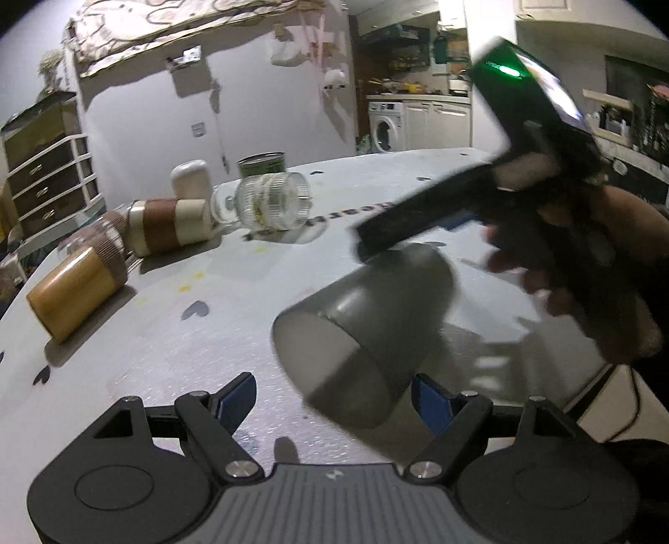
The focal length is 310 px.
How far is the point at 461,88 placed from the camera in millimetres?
1679

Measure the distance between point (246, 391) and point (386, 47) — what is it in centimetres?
370.6

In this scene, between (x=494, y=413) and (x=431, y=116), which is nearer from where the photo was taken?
(x=494, y=413)

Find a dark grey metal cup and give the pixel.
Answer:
[368,331]

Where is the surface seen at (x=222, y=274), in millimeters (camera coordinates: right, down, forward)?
(-117, -33, 314)

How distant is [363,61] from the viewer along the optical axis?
2649 mm

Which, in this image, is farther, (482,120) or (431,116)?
(431,116)

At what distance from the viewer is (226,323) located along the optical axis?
0.813 ft

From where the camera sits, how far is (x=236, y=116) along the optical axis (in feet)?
3.348

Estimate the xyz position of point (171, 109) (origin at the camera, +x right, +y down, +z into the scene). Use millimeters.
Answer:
(-620, -750, 900)

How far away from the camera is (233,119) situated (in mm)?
1026

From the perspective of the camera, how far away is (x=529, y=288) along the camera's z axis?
0.550 ft

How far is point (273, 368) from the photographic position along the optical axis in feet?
0.674

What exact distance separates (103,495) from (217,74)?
1.310m

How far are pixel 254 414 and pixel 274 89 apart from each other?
124.9 cm

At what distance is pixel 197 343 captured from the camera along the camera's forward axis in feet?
0.756

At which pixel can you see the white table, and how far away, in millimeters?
[167, 335], 241 millimeters

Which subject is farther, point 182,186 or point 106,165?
point 106,165

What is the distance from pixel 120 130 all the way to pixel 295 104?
719mm
